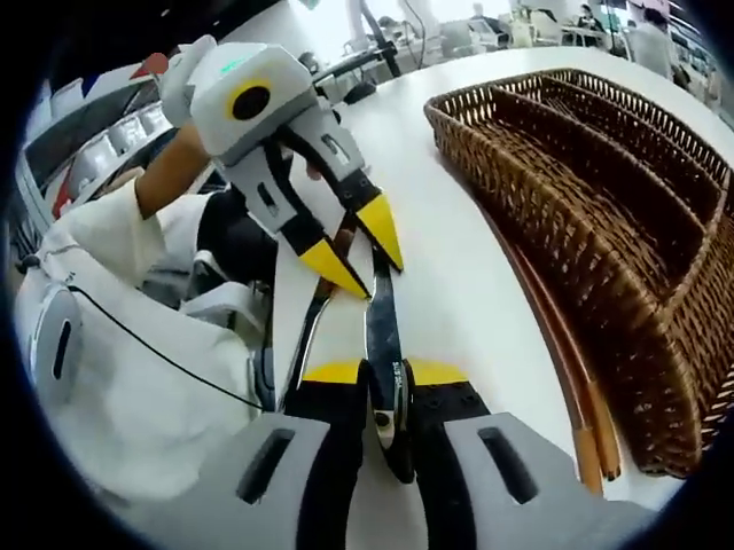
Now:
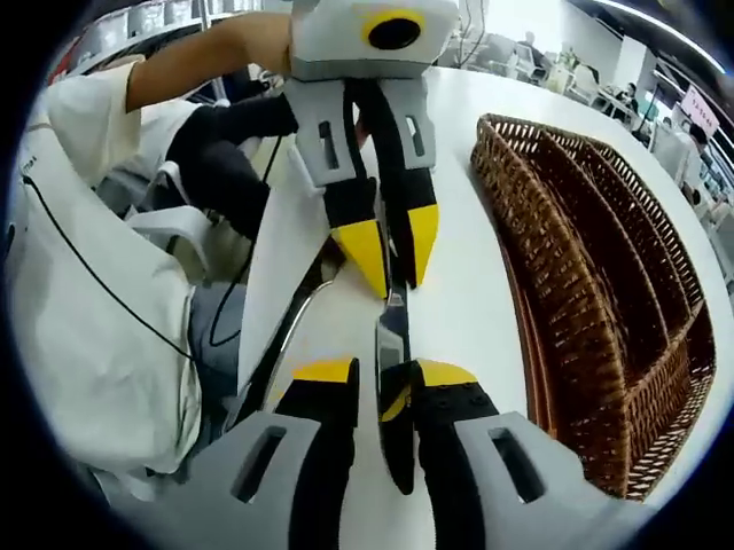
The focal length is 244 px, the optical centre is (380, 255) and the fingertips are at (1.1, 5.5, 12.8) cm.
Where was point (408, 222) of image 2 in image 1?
[363, 222]
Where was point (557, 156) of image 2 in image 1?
[517, 104]
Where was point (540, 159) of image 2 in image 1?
[506, 115]
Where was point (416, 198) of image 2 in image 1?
[359, 200]
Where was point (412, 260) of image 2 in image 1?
[383, 250]
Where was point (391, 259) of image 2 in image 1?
[374, 256]
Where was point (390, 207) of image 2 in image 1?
[349, 217]
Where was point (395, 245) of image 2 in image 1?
[373, 247]
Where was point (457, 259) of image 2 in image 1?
[438, 238]
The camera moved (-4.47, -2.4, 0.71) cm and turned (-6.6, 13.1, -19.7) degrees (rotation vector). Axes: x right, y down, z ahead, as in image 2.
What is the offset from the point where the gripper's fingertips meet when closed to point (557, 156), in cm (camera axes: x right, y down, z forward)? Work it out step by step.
In image 1: (517, 104)
Lens distortion: too large to triangulate
Depth ≈ 17.9 cm
Right of the camera ≈ 17.6 cm
Down from the camera ≈ -9.8 cm
From the fingertips = (right, down, depth) − fingertips = (17.6, -9.8, 17.9) − (1.1, 5.5, 12.8) = (16.5, -15.3, 5.1) cm
Between the fingers? no
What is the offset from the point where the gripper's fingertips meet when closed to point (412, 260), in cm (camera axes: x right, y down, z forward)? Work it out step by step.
In image 1: (383, 250)
Lens distortion: small
Corrected for the turn = (383, 250) rotated by (6.6, -13.1, 19.7) degrees = (334, 213)
Disparity in x = 334 − 412 = -78 px
Pixels from centre = 334 − 380 = -46 px
Depth = (focal length × move right − pixels from centre × move ahead) ÷ disparity = (244 × (-4.47) − (-46) × 0.71) ÷ (-78) = (-1090.68 − (-32.66)) ÷ (-78) = -1058.02 ÷ (-78) = 13.6 cm
Right of the camera = (x − centre x) × depth ÷ focal length = (412 − 380) × 13.6 ÷ 244 = 1.8 cm
Down from the camera = (y − centre y) × depth ÷ focal length = (260 − 255) × 13.6 ÷ 244 = 0.3 cm
From the fingertips = (right, down, depth) − fingertips = (1.8, 0.3, 13.6) − (1.1, 5.5, 12.8) = (0.7, -5.2, 0.8) cm
Between the fingers? no
